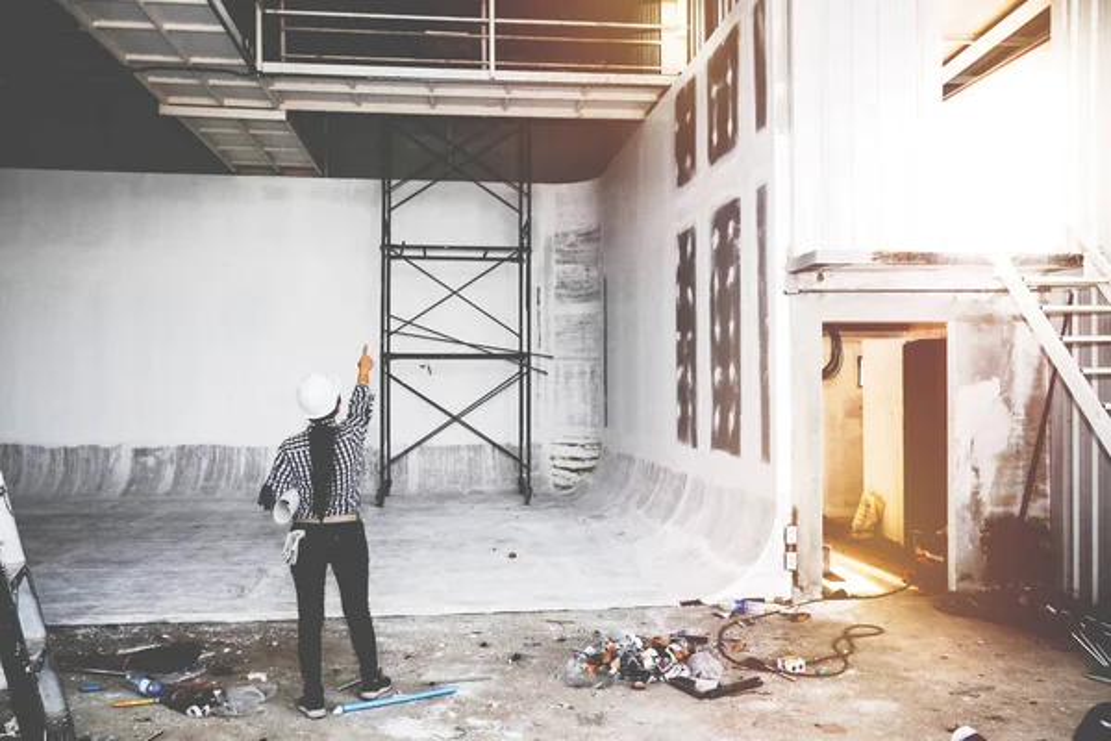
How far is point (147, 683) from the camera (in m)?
4.613
